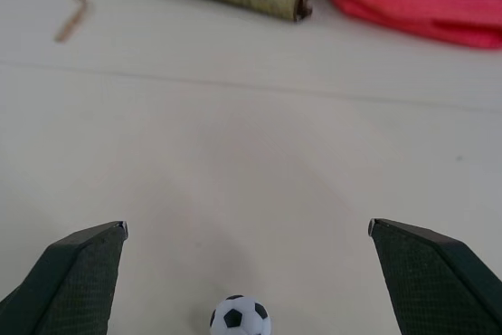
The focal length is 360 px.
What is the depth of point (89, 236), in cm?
8.2
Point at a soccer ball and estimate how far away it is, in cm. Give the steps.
Location: (241, 326)
Endpoints: (211, 319), (270, 334)
Span in pixels = sqrt((270 - 211)^2 + (334 - 319)^2) = 61 px
True span ≈ 2.2 cm
Distance from the camera = focal length * true span / span in pixels = 360 * 2.2 / 61 = 13.0 cm
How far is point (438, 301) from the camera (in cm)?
7.2
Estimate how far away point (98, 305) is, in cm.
8.1
